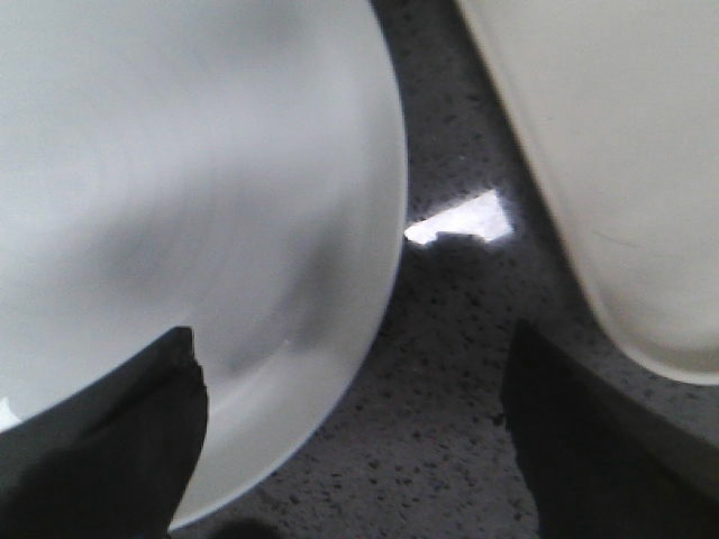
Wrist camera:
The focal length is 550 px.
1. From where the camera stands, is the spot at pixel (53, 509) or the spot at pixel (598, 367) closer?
The spot at pixel (53, 509).
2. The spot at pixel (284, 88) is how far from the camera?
14.1cm.
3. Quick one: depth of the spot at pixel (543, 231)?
14.9cm.
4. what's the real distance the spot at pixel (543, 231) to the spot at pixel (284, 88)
7.8cm.
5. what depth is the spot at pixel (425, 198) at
14.7cm.
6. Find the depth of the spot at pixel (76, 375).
14.8cm.
